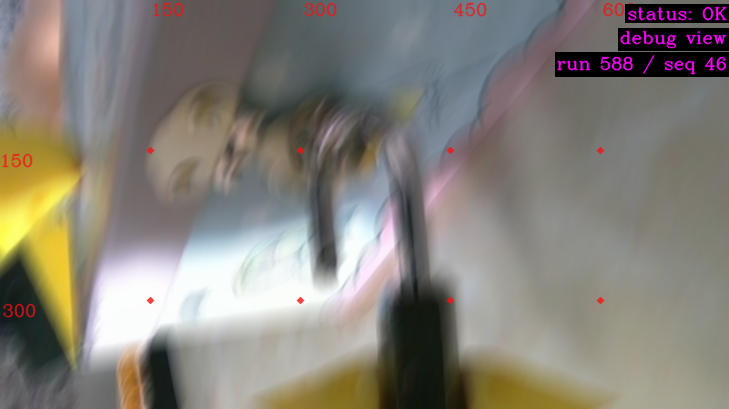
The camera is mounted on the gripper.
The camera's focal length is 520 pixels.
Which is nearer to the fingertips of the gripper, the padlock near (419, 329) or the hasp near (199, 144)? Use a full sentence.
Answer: Of the padlock near (419, 329) and the hasp near (199, 144), the one closer to the gripper's fingertips is the padlock.
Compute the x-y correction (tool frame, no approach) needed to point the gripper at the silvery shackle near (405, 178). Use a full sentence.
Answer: To face the silvery shackle near (405, 178) head-on, the hand should translate 0.3 centimetres left and 3.8 centimetres up.
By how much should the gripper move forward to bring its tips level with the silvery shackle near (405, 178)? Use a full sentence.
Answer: The gripper's remaining advance to be level with the silvery shackle near (405, 178) is 0.7 centimetres.
